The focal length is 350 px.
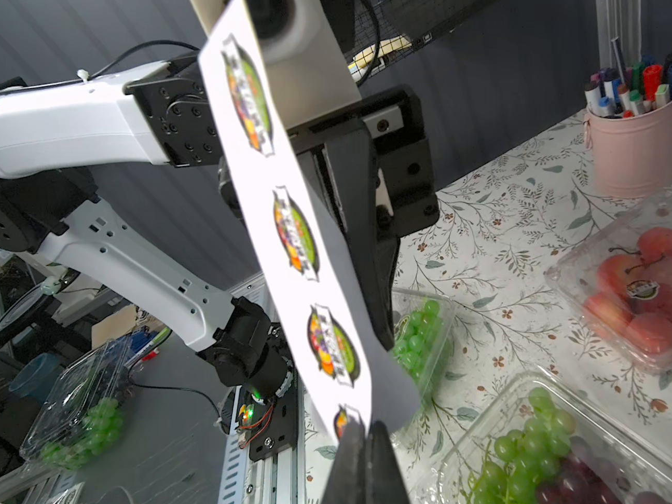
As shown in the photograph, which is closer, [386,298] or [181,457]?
[386,298]

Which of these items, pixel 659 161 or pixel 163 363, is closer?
pixel 659 161

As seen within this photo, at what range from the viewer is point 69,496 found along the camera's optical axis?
2.068ft

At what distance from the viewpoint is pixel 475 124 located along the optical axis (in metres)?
0.676

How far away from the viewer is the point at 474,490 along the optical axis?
30.0 centimetres

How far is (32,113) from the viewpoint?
0.281 metres

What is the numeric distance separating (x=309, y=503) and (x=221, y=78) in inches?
17.14

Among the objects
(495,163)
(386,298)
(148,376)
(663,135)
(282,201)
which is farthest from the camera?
(148,376)

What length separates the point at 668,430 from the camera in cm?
27.1

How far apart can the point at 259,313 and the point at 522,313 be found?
13.62 inches

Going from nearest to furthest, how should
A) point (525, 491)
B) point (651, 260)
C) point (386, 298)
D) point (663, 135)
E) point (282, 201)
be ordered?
point (282, 201) → point (386, 298) → point (525, 491) → point (651, 260) → point (663, 135)

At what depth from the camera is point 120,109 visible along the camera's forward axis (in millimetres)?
253

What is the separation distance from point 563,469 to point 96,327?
1063mm

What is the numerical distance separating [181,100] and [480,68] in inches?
23.00

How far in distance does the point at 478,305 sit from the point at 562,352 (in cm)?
11.4

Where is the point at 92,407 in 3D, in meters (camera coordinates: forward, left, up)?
(0.665, 0.423, -0.254)

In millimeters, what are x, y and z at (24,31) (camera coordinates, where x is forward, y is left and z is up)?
(552, 453, 303)

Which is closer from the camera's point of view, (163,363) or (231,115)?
(231,115)

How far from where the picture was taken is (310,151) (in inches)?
5.85

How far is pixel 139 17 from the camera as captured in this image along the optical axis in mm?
544

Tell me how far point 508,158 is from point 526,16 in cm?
22.9

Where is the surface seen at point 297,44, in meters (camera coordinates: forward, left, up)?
(0.119, 0.013, 0.066)

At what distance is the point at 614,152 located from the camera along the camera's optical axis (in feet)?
1.338
